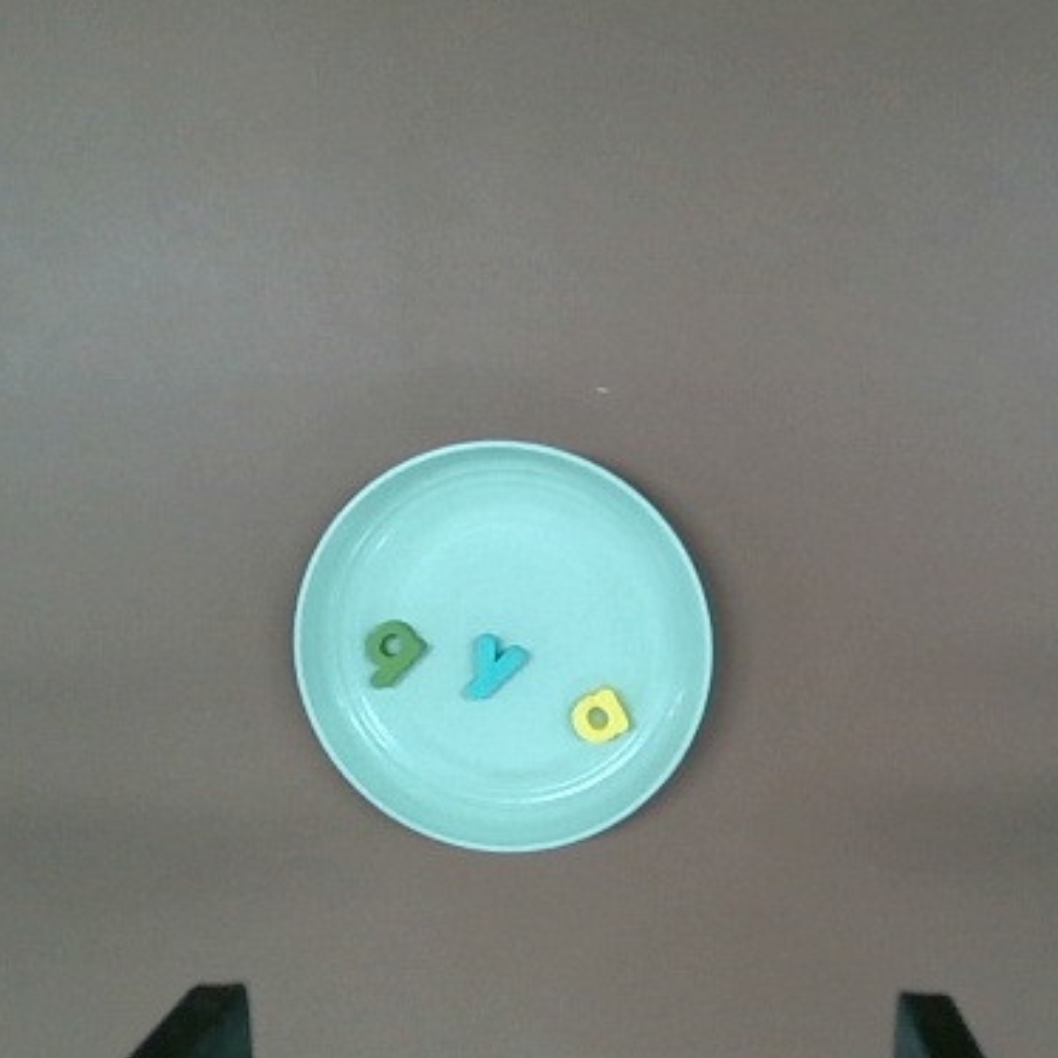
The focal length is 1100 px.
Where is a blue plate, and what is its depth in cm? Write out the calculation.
Location: (507, 544)
Opposite edges: (295, 646), (711, 646)
Span in the image = 711 - 295 = 416 px
True span ≈ 19.8 cm
Distance from the camera = focal length × true span / span in the image = 1100 × 19.8 / 416 = 52.4 cm
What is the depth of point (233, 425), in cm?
52.7
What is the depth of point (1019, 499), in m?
0.518
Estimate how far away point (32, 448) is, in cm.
53.3
